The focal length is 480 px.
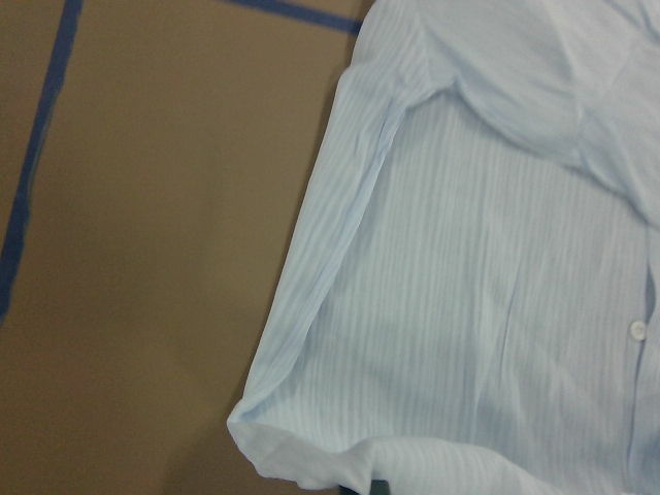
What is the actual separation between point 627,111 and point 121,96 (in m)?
0.360

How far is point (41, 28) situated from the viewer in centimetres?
28.5

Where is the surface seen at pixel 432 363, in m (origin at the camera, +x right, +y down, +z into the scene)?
(0.064, 0.071, 0.302)

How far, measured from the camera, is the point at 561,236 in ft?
1.113

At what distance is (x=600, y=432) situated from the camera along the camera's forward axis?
0.321 metres

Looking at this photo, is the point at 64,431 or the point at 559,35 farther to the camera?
the point at 559,35

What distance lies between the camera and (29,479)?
0.249m

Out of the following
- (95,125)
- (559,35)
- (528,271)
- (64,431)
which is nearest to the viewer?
(64,431)

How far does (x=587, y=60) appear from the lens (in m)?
0.363

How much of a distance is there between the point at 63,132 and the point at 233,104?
10.0 centimetres

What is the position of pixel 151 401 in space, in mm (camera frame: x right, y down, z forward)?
(-100, 84, 267)

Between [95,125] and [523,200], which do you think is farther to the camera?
[523,200]

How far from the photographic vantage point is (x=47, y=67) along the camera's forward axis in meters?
0.283

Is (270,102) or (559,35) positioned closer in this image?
(270,102)

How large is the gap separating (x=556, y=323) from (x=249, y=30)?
28.6cm

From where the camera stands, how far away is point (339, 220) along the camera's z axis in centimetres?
30.0

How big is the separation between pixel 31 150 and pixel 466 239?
27.1cm

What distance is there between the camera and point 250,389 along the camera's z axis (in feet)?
0.901

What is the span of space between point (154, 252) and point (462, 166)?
20.8 centimetres

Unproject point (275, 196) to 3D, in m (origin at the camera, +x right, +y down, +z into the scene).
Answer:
(-0.034, -0.033, 0.297)

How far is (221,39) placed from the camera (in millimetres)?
313

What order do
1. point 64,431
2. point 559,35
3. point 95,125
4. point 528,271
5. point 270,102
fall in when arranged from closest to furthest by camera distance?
point 64,431 → point 95,125 → point 270,102 → point 528,271 → point 559,35

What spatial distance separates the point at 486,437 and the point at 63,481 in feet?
0.805
